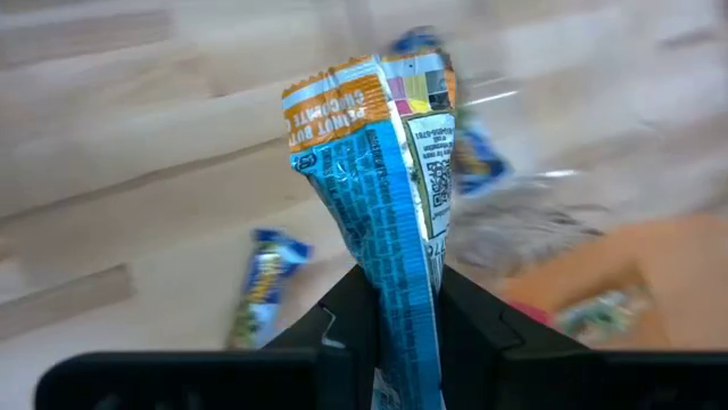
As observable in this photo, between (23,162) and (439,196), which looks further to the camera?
(23,162)

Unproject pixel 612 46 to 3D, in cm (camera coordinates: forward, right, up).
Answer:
(35.3, 23.7, 15.7)

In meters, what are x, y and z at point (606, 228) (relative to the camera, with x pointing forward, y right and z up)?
(0.349, 0.229, -0.019)

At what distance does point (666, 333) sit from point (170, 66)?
499 millimetres

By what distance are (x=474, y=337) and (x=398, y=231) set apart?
2.7 centimetres

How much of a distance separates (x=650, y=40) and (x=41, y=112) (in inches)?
20.27

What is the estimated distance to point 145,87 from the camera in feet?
0.78

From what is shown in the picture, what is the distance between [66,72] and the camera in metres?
0.23

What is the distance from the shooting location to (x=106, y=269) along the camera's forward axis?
0.763ft

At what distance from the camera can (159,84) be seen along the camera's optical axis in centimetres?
24.1

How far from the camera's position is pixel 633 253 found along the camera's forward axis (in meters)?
0.36

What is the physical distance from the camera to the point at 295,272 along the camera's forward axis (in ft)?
0.88

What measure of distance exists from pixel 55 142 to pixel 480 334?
0.894 ft

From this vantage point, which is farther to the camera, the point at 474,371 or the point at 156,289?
the point at 156,289

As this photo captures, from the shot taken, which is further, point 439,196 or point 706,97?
point 706,97

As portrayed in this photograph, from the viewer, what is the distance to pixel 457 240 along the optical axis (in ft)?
0.98

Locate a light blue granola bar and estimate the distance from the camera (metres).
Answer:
(385, 181), 0.080 metres

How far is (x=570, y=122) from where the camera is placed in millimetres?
339
